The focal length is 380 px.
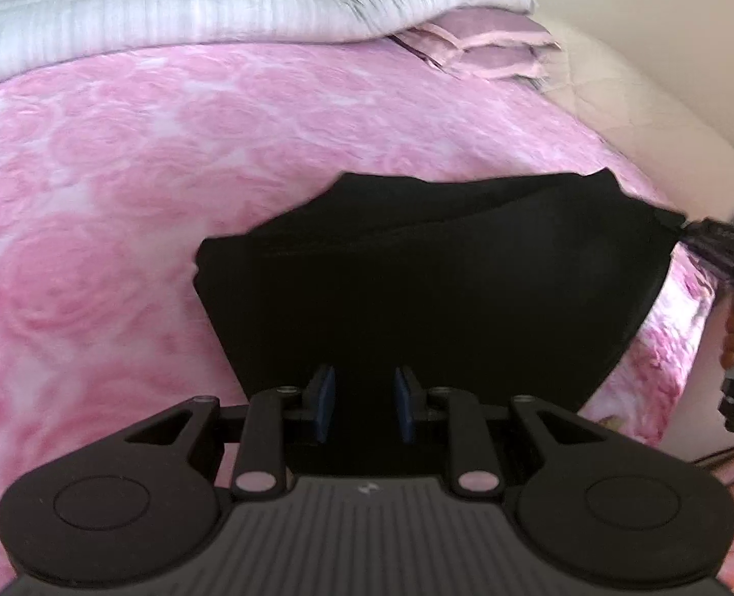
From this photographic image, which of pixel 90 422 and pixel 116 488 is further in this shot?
pixel 90 422

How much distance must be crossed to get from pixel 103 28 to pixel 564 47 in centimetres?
119.1

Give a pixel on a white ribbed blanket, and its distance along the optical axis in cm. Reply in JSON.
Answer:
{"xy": [182, 12], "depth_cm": 43.9}

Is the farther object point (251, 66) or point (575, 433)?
point (251, 66)

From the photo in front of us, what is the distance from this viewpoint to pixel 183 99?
1.273 feet

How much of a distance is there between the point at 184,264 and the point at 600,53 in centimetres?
122.7

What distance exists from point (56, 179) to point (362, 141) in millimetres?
341

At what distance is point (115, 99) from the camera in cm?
34.9

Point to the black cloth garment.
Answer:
(426, 272)

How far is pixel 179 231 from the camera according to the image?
0.253m

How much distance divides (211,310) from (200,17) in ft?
1.880

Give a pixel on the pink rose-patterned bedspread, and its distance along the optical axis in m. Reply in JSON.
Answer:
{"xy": [121, 170], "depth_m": 0.279}

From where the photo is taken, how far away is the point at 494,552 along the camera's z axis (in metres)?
0.044

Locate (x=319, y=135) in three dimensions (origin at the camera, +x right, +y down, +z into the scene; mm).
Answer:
(-55, -187, 410)

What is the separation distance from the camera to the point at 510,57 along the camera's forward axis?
0.846m

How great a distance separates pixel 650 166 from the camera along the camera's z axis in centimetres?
77.8

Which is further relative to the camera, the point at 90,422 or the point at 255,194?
the point at 255,194

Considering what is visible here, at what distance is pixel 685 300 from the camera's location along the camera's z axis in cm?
42.6

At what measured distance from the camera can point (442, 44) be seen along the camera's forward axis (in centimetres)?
73.4

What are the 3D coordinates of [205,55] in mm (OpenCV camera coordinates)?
(-264, -389, 482)
